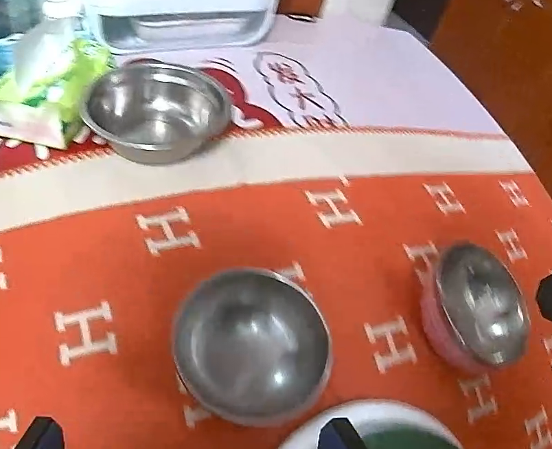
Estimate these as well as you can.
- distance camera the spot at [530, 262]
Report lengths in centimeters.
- Estimated at 51.1 cm.
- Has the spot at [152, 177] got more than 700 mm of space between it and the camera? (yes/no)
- No.
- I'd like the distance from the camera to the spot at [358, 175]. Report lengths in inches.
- The depth is 19.3 in.
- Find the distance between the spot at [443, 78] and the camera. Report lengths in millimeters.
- About 746 mm from the camera.
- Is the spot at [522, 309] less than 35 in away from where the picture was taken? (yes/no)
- Yes.
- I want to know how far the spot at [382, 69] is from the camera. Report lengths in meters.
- Around 0.681 m.
